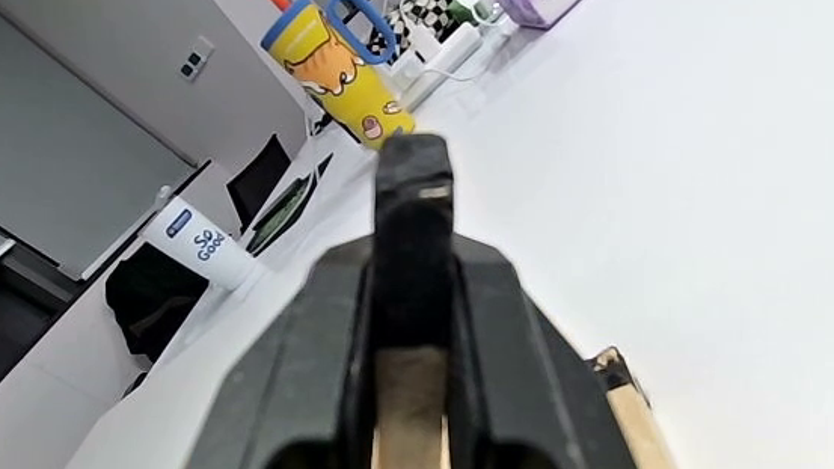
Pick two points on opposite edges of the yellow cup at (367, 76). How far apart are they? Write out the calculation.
Physical size ≈ 19.8 cm
Endpoints: (294, 3), (413, 122)
Size in pixels = √((413 - 294)² + (122 - 3)²) = 168 px
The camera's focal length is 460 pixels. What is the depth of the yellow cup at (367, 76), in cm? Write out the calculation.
Distance = focal length · physical size / size in pixels = 460 · 19.8 / 168 = 54.2 cm
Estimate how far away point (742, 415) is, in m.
0.117
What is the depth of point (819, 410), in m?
0.106
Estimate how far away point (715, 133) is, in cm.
19.1
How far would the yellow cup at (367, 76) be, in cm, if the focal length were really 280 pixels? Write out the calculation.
Distance = focal length · physical size / size in pixels = 280 · 19.8 / 168 = 33.0 cm
